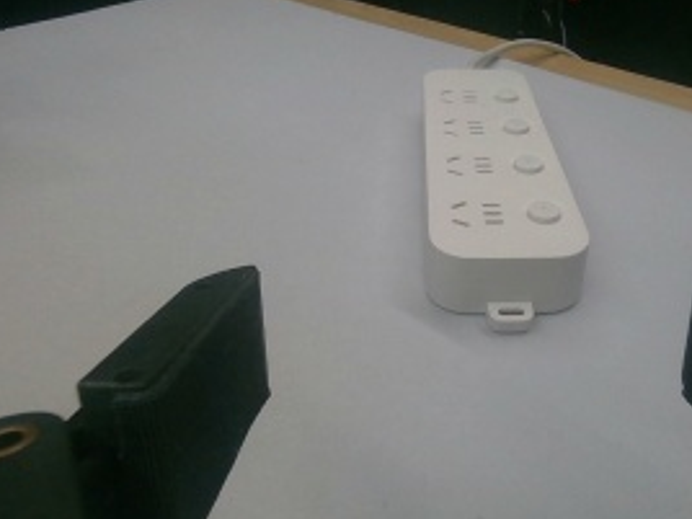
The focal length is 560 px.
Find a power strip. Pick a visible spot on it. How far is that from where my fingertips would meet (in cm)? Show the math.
Where the fingertips would meet: at (457, 293), depth ~ 11.2 cm
Power strip: at (499, 189), depth ~ 25.9 cm
Forward = object depth - fingertip depth = 25.9 - 11.2 = 14.7 cm
Right of the fingertips ~ 3.1 cm
Down from the fingertips ~ -3.9 cm
Total distance = sqrt(forward**2 + right**2 + down**2) = sqrt(14.7**2 + 3.1**2 + (-3.9)**2) = 15.5 cm
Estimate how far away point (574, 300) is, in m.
0.241
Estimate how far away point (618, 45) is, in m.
1.857
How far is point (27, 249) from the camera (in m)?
0.271
